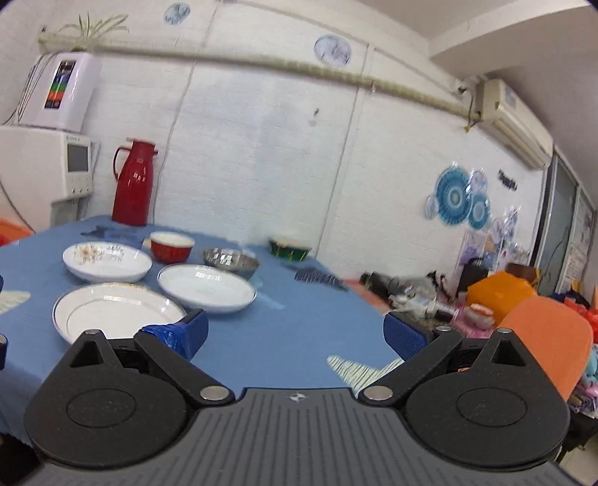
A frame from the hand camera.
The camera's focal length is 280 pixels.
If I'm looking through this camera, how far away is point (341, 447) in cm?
4.0
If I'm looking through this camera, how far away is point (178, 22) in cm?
78.2
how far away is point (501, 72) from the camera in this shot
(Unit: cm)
100.1
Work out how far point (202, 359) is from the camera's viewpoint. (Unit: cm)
29.8
